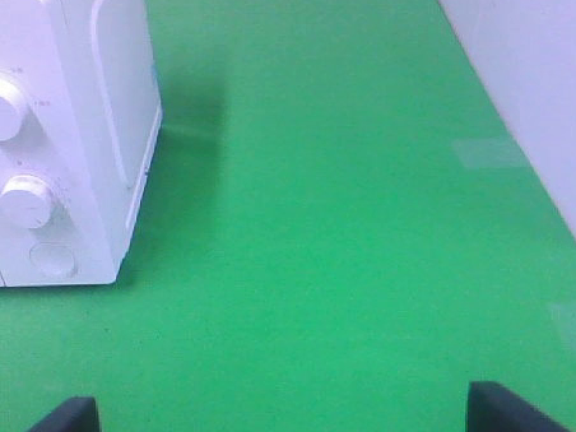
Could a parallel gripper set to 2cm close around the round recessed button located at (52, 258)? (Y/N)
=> N.
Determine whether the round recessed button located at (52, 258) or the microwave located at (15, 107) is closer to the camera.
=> The microwave is in front.
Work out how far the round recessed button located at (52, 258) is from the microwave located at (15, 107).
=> ~14.0cm
